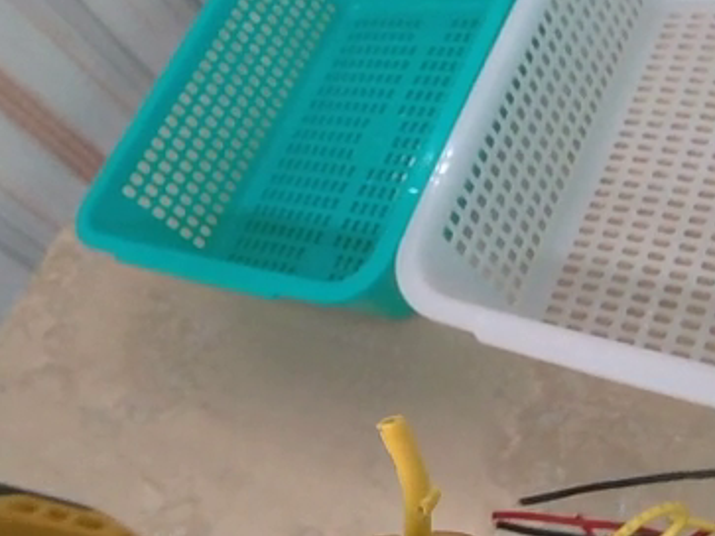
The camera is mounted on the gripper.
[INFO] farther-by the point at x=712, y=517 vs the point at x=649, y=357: 5.3 cm
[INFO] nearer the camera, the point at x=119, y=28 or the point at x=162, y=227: the point at x=162, y=227
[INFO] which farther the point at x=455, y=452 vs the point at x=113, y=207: the point at x=113, y=207
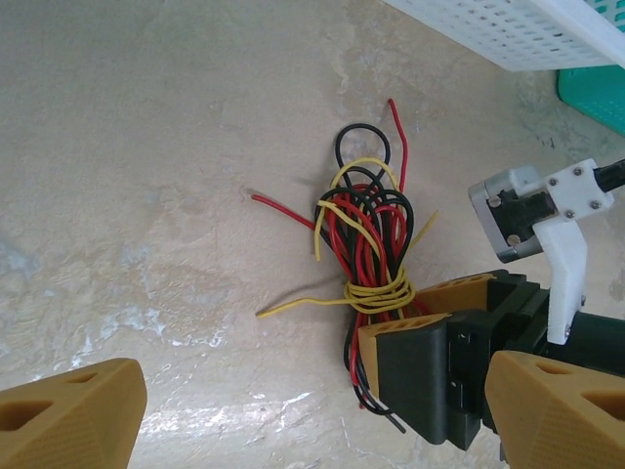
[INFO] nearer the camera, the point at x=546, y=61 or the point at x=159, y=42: the point at x=159, y=42
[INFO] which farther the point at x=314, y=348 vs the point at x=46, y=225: the point at x=314, y=348
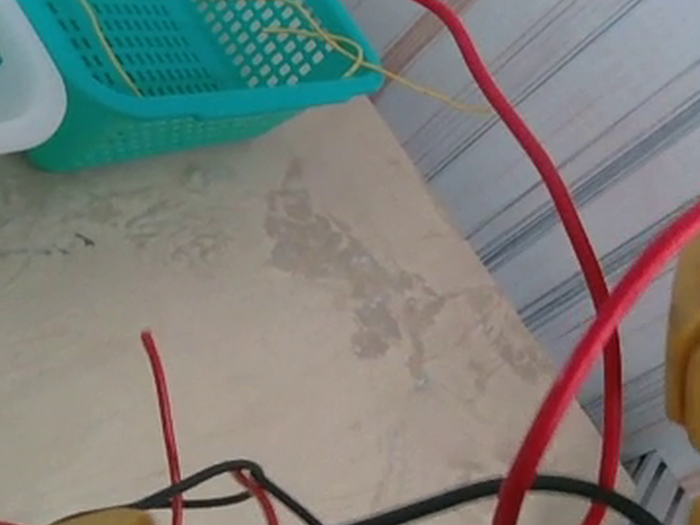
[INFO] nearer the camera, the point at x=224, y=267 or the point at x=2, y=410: the point at x=2, y=410
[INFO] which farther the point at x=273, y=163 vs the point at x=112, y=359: the point at x=273, y=163
